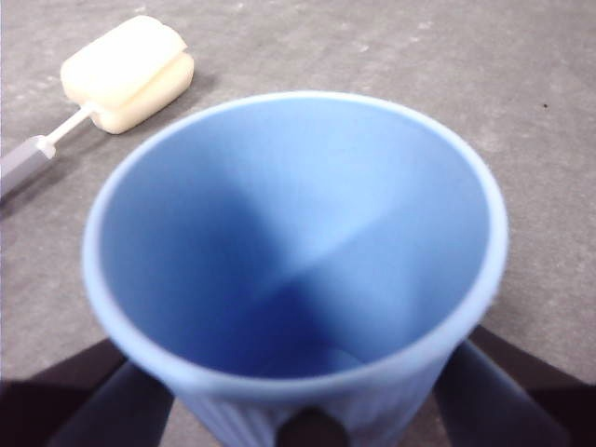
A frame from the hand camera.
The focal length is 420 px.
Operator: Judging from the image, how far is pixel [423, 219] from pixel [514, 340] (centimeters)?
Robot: 10.3 cm
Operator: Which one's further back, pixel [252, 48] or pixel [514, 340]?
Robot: pixel [252, 48]
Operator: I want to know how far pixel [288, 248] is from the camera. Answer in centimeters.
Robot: 13.8 cm
